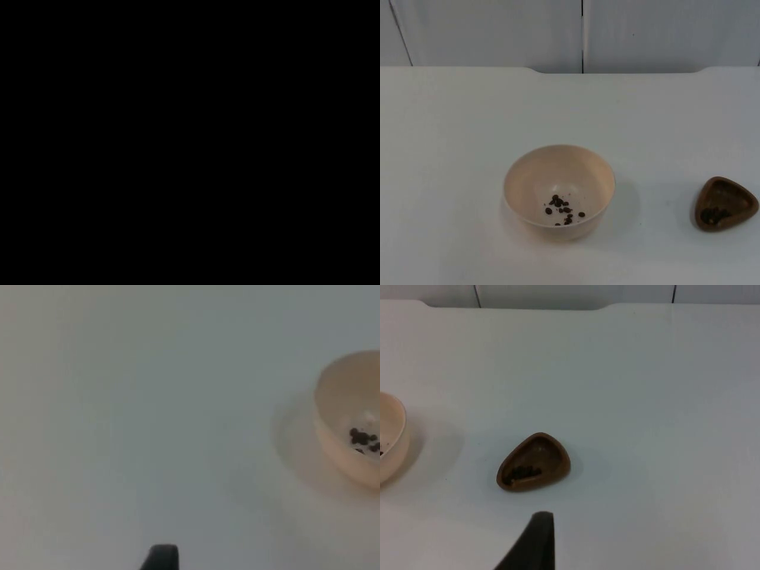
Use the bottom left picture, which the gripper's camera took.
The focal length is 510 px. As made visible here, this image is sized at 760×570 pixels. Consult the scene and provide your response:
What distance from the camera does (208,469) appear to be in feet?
1.601

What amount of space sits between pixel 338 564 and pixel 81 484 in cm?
23.8

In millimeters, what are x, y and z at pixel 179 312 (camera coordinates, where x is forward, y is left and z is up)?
(652, 14, 147)

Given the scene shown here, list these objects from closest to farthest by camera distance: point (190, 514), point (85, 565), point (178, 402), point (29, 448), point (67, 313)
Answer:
point (85, 565)
point (190, 514)
point (29, 448)
point (178, 402)
point (67, 313)

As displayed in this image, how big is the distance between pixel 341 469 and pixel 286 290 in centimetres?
31.0

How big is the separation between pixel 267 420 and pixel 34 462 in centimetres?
23.6

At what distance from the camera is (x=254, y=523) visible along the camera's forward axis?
449 millimetres

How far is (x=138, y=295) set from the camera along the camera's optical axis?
674 millimetres

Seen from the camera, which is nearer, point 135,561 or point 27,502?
point 135,561

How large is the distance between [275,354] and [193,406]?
0.424ft

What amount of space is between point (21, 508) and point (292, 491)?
9.68 inches

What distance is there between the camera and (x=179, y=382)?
0.566m

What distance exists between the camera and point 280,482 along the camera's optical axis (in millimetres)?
479

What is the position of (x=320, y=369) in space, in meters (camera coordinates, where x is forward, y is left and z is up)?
(0.582, -0.148, 0.066)

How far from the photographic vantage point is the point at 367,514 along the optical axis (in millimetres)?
456

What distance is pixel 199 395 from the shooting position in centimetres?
55.4

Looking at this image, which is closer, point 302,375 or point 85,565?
point 85,565

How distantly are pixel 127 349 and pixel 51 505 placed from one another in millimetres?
223

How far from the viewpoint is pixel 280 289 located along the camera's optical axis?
68.7 cm

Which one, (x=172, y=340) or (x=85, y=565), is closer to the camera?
(x=85, y=565)

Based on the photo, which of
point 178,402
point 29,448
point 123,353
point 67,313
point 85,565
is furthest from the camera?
point 67,313

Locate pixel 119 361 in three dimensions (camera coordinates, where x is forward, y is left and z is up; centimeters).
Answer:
(58.8, 8.1, 7.5)

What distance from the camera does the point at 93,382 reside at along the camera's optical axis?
1.853 feet
